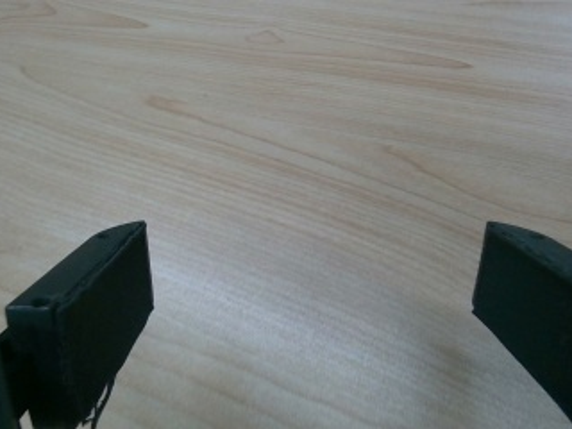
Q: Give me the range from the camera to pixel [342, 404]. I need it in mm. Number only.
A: 115
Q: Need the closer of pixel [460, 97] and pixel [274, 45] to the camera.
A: pixel [460, 97]
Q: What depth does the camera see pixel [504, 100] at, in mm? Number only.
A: 165
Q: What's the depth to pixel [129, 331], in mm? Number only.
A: 80
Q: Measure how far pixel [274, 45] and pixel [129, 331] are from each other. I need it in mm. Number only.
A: 167
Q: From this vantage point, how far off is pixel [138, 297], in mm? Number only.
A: 84
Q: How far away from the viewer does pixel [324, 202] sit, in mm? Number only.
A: 150
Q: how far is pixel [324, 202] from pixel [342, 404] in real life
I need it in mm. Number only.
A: 70
